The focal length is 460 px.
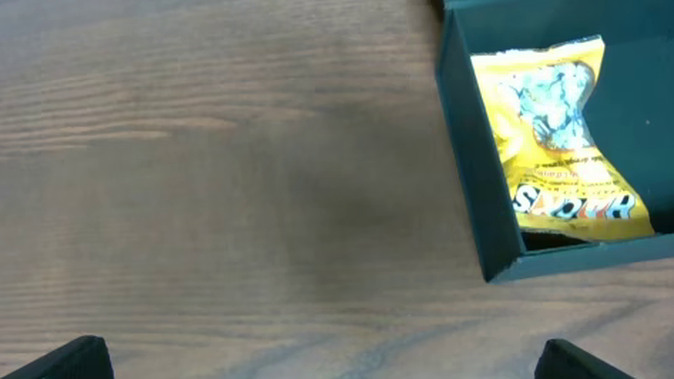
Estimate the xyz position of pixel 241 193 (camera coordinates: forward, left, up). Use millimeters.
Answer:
(373, 78, -3)

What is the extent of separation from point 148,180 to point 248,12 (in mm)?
186

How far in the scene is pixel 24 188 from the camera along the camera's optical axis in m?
0.39

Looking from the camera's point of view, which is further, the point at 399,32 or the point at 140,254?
the point at 399,32

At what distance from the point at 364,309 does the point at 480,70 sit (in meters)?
0.20

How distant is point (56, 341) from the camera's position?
343 mm

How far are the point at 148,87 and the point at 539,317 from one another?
374 mm

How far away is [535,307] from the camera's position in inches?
12.73

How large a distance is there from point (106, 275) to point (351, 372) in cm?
20.6

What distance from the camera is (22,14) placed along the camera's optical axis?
468 millimetres

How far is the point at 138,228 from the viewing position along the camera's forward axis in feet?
1.21

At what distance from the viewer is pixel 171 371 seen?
328 mm

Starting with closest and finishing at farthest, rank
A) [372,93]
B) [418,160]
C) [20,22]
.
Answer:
[418,160] → [372,93] → [20,22]

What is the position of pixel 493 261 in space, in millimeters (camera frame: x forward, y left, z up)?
(305, -102, -47)

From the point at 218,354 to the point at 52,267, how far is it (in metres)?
0.16

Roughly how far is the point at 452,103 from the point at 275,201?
0.16m

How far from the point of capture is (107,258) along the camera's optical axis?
36.3 cm

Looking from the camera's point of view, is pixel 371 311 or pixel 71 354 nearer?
pixel 71 354

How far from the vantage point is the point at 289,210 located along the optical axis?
0.36 m

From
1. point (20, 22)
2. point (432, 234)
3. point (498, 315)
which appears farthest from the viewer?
point (20, 22)

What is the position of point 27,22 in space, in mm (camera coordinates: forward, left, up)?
(464, 319, 173)

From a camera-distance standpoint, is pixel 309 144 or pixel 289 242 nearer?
pixel 289 242

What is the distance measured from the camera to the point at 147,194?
38.0 centimetres
